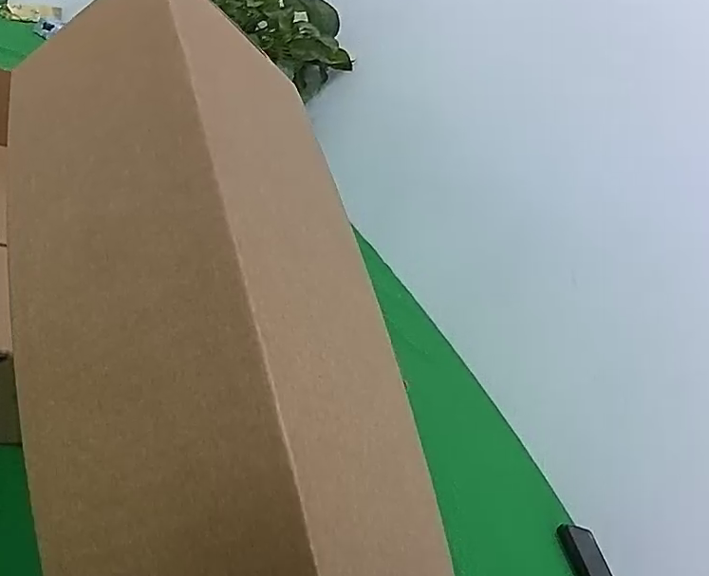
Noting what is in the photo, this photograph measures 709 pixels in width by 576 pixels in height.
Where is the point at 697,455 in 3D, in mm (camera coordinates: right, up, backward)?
(447, -175, -634)

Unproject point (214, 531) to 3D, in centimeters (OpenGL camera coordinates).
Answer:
(-2.1, -3.7, -8.2)

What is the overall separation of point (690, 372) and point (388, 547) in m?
0.713

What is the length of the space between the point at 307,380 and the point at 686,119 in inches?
33.57

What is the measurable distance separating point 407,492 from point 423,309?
0.819 m

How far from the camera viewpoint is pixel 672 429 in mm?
662

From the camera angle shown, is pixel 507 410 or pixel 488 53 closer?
pixel 507 410

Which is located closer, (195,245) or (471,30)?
(195,245)

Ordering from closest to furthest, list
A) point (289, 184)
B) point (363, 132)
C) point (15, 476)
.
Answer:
1. point (289, 184)
2. point (15, 476)
3. point (363, 132)

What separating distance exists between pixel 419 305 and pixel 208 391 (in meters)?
0.858

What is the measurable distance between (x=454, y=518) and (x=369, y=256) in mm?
537

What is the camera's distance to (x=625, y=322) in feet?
2.420

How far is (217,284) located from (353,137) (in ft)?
3.472

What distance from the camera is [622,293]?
74.8 cm

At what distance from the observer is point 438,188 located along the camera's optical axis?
97.1cm

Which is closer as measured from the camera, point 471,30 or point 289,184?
point 289,184

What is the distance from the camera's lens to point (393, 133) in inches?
41.55

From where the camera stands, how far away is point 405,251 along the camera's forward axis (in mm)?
984

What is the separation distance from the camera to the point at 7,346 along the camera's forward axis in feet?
0.927

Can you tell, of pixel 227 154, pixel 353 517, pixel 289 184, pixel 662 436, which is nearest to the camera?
pixel 353 517

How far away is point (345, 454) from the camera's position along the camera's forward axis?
10.3 centimetres

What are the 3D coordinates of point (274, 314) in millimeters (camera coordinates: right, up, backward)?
(-14, -5, -102)

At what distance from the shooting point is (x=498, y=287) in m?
0.866
